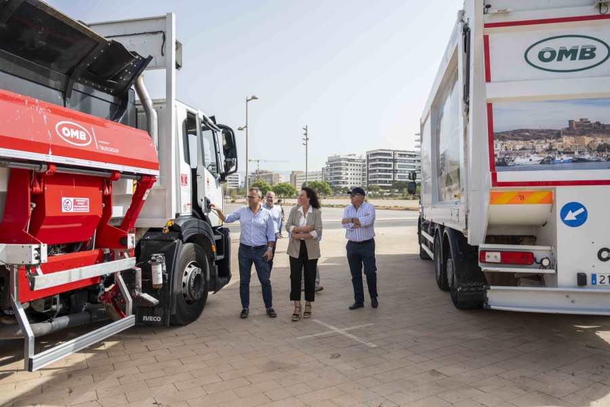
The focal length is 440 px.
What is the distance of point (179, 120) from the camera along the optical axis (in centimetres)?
545

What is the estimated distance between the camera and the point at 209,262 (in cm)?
592

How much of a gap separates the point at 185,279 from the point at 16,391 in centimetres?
201

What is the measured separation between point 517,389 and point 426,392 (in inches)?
30.4

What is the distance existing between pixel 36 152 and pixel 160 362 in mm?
2280

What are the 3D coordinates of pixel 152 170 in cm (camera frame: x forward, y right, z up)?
(448, -155, 33)

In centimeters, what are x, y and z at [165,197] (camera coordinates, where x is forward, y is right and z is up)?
(503, -160, 7)

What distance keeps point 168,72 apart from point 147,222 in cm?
172

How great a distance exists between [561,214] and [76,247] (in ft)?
15.1

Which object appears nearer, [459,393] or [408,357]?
[459,393]

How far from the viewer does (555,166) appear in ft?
14.3

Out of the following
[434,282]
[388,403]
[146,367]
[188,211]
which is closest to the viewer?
[388,403]

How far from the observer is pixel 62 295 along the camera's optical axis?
13.6ft

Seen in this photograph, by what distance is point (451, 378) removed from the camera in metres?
3.89

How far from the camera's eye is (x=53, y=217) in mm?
3461

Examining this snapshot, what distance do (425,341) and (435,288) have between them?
3.09 metres

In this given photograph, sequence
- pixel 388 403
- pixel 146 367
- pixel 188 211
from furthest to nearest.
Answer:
pixel 188 211 → pixel 146 367 → pixel 388 403

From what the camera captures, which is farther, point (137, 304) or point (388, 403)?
point (137, 304)

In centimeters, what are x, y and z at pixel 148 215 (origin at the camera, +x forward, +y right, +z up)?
(504, -180, -14)

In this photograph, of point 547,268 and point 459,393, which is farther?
point 547,268

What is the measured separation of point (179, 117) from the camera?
5.46m

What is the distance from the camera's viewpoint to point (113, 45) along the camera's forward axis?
422cm

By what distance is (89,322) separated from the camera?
4277mm
